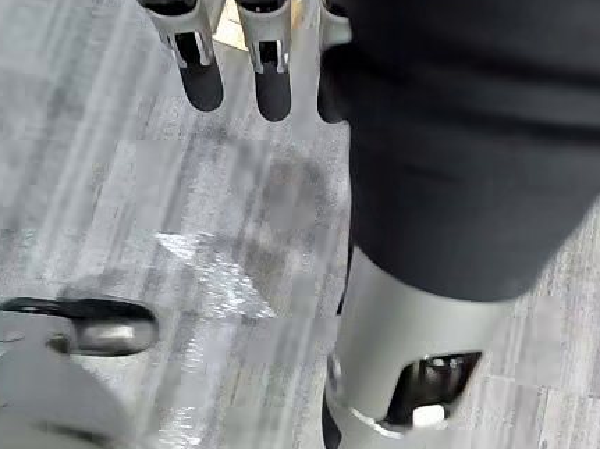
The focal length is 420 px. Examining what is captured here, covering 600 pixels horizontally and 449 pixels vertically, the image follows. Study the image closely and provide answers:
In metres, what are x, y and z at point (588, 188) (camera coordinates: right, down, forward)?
(0.047, -0.006, 0.065)

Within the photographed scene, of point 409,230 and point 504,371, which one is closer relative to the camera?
point 409,230

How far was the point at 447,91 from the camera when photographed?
0.06 meters

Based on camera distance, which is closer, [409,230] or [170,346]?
[409,230]

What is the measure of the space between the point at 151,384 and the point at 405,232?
25.93 inches

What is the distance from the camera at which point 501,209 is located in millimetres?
72

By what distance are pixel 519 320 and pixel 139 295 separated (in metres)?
0.66

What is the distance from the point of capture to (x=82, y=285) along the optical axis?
2.107ft

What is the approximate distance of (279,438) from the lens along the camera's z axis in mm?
671

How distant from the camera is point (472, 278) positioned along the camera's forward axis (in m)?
0.10

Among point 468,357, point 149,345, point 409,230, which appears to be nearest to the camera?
point 409,230

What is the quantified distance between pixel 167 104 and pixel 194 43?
57.0cm

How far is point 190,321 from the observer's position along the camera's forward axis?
2.160 feet

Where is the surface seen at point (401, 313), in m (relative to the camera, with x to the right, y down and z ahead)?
(0.028, 0.024, 0.114)

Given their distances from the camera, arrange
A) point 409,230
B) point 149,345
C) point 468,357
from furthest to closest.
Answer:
point 149,345, point 468,357, point 409,230

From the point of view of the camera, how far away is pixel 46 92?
0.66 m

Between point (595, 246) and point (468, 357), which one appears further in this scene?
point (595, 246)

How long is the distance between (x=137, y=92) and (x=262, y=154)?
217 millimetres

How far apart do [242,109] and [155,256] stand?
10.78 inches

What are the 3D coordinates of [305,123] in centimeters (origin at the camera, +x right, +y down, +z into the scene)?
(1.0, -17.3, 71.0)

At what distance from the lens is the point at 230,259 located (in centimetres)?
67.1

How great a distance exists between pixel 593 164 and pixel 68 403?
0.30m

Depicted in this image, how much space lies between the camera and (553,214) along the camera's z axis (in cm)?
7.3
